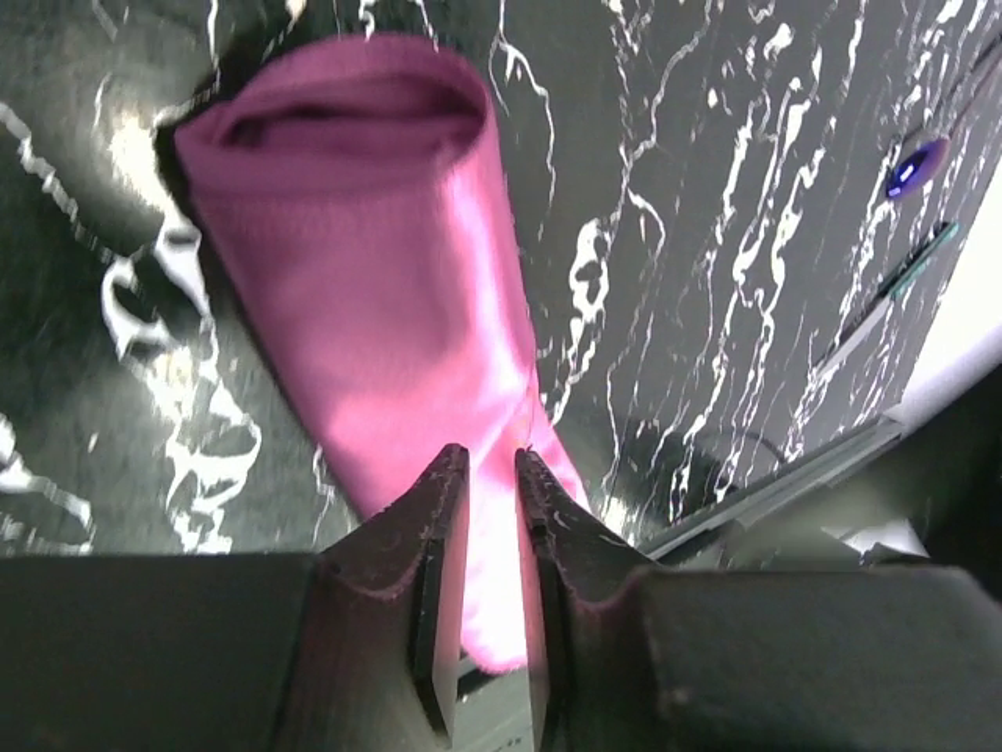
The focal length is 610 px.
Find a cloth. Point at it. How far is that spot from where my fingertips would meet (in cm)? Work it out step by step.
Where the fingertips would meet: pixel (495, 461), depth ≈ 14.9 cm
Cloth: pixel (349, 196), depth ≈ 13.9 cm
Forward = object depth - fingertip depth = 13.9 - 14.9 = -1.0 cm
Right of the fingertips ≈ -3.3 cm
Down from the fingertips ≈ -6.1 cm
Straight-line distance = √(forward² + right² + down²) = √((-1.0)² + (-3.3)² + (-6.1)²) = 7.0 cm
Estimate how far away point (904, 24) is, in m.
0.358
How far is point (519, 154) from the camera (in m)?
0.211
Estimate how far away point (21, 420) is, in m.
0.145
